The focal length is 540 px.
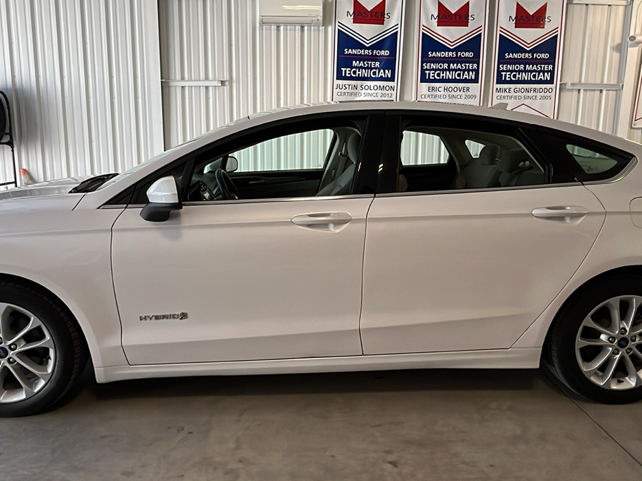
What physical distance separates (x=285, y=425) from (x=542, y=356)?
135cm

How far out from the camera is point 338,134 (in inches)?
116

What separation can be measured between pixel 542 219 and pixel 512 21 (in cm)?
527

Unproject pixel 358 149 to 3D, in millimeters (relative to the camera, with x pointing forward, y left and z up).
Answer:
(2655, -181, 449)

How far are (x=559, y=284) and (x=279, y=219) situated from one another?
1.37 m

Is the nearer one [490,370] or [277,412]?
[277,412]

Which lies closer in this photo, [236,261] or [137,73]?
[236,261]

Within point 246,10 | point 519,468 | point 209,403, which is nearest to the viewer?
point 519,468

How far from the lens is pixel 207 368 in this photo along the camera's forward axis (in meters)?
2.59

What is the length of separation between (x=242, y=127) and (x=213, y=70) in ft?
15.1

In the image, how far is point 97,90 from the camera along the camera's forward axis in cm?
682

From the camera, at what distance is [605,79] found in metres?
7.20

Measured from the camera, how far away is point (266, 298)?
2514 millimetres

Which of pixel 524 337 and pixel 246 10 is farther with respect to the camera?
pixel 246 10

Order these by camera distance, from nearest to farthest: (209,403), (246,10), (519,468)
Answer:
(519,468)
(209,403)
(246,10)

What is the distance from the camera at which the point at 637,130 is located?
7.43 metres

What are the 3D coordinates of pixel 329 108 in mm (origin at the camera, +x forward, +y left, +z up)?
(2701, -43, 666)

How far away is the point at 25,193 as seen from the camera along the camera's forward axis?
283 cm

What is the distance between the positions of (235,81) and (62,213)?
476cm

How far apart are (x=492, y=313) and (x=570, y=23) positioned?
19.6 feet

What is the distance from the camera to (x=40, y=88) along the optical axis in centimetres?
679

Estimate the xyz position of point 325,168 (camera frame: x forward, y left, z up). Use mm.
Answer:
(3085, -25, 415)

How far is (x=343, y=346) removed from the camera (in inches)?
102
